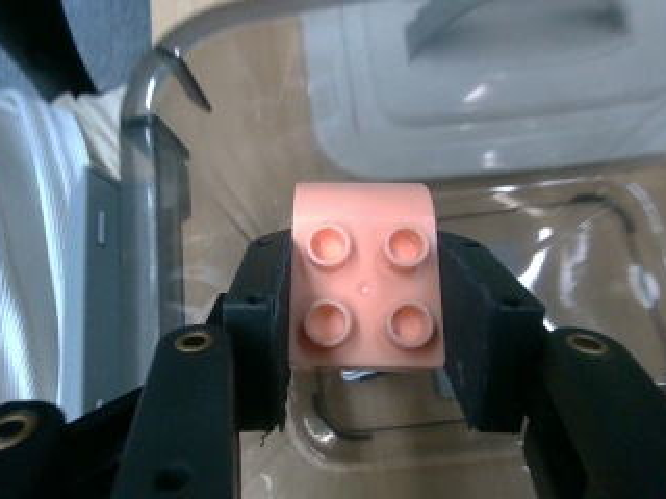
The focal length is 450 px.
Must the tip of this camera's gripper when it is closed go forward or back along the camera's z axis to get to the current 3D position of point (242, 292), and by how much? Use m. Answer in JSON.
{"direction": "back", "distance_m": 0.034}

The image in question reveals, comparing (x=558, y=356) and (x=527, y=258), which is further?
(x=527, y=258)

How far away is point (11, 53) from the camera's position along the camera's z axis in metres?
0.424

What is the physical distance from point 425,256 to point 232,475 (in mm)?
68

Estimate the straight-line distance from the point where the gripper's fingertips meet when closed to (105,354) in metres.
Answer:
0.070

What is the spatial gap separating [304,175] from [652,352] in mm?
192

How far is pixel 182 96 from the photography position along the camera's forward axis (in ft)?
0.430

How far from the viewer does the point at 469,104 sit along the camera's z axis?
0.828 ft

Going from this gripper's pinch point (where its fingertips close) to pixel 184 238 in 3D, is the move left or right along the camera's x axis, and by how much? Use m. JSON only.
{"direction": "left", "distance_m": 0.049}

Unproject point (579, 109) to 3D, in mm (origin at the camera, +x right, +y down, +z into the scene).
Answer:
(134, -77, 249)

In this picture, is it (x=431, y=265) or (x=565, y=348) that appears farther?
(x=431, y=265)

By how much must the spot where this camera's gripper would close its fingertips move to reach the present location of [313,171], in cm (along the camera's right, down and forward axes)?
(-1.6, -4.9, 13.5)

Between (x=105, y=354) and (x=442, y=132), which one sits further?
(x=442, y=132)

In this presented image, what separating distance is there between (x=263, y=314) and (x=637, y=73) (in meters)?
0.276

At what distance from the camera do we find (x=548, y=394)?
0.222 ft

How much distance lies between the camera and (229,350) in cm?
6.9

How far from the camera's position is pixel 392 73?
260mm

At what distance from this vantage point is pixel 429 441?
0.692ft

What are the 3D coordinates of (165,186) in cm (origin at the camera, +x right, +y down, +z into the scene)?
(-4.7, -1.8, 12.6)

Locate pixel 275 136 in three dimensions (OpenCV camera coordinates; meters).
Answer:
(-0.033, -0.065, 0.257)

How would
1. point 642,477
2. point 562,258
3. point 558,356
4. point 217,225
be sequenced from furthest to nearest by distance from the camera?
point 562,258, point 217,225, point 558,356, point 642,477

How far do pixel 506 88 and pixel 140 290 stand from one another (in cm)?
22.4

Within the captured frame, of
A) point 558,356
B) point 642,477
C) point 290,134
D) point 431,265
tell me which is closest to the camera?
point 642,477

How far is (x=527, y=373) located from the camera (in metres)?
0.077

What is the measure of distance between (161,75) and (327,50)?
0.166 m

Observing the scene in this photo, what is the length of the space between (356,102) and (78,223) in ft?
0.567

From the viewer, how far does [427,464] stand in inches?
8.21
